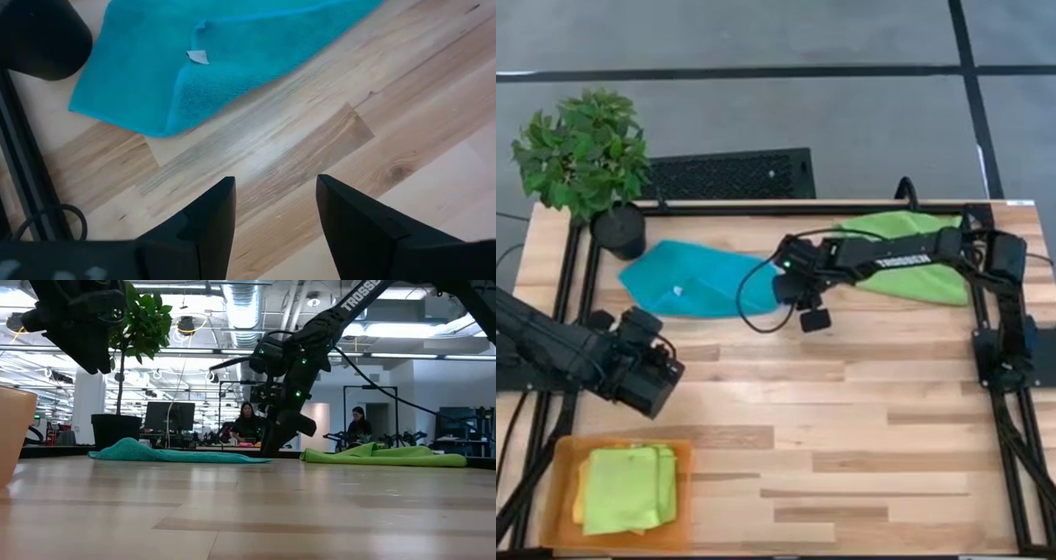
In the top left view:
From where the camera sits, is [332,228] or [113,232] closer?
[332,228]

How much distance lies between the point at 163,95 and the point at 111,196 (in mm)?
111

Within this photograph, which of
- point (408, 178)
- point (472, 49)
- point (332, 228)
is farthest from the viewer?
point (472, 49)

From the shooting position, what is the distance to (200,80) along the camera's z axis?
24.1 centimetres

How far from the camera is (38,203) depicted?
0.250 metres

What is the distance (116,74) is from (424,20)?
1.053 ft

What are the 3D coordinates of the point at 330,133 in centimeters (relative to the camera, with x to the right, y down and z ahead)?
(7.7, -0.5, 24.9)

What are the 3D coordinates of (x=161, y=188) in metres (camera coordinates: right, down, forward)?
(-0.082, 0.046, 0.256)

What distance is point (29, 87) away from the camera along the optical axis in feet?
0.991

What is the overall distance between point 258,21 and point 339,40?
0.086 metres

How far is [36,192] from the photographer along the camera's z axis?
25.3 cm

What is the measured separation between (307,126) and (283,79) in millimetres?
53

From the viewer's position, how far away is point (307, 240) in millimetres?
229

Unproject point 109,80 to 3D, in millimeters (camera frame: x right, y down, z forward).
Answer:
(-148, -64, 285)

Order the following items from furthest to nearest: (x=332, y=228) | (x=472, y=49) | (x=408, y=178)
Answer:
(x=472, y=49) → (x=408, y=178) → (x=332, y=228)

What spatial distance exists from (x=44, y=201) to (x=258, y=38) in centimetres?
26.0

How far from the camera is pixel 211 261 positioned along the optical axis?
0.068 metres

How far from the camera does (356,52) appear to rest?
0.265m

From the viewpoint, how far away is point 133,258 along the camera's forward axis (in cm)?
3.6

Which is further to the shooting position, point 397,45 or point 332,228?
point 397,45

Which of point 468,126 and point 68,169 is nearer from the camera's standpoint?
point 468,126

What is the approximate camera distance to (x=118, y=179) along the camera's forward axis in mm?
263

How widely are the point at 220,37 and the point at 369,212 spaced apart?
254 millimetres
